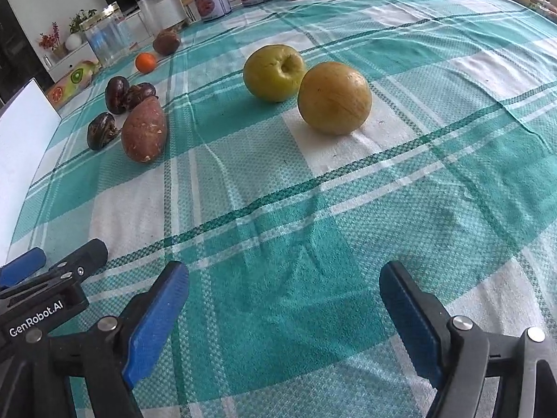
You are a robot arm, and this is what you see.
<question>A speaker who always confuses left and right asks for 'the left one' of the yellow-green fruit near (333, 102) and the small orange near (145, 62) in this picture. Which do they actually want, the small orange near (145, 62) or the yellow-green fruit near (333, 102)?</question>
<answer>the yellow-green fruit</answer>
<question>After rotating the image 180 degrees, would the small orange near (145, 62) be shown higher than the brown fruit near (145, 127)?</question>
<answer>no</answer>
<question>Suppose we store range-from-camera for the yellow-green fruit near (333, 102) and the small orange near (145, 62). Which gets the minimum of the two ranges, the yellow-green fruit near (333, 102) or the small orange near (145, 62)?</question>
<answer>the yellow-green fruit</answer>
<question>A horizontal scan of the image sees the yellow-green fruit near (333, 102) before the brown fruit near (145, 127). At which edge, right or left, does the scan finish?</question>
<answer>left</answer>
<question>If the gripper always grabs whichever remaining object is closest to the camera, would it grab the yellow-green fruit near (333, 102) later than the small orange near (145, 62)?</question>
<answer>no</answer>
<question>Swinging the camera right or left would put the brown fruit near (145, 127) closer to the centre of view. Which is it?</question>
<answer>left</answer>
